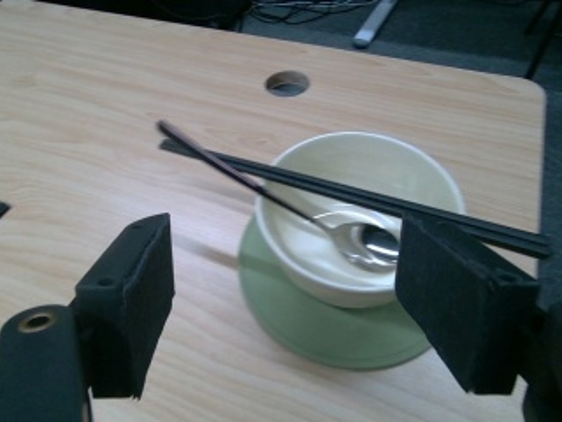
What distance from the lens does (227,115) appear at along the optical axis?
0.40 metres

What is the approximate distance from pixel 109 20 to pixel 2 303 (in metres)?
0.44

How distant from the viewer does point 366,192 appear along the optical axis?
216 mm

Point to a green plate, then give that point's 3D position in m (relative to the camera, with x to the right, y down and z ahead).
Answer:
[320, 331], at (0.025, 0.079, 0.252)

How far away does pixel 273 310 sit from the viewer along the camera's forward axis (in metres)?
0.26

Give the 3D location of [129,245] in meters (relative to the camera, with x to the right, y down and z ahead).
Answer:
(-0.032, 0.007, 0.079)

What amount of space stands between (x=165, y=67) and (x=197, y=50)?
5.0 cm

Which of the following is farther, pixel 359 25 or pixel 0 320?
pixel 359 25

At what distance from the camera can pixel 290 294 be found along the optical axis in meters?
0.27

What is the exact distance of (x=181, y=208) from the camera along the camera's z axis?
0.32m

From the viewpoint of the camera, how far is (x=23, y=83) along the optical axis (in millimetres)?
449

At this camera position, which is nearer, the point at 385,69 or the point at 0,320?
the point at 0,320

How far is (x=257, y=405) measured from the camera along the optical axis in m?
0.23

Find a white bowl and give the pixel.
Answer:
(359, 215)

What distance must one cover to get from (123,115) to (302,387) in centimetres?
32.8

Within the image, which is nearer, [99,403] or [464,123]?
[99,403]

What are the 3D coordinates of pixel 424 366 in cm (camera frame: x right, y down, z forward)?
(8.7, 9.6, 24.1)

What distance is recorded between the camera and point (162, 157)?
361 mm

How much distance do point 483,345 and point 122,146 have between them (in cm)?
37.0
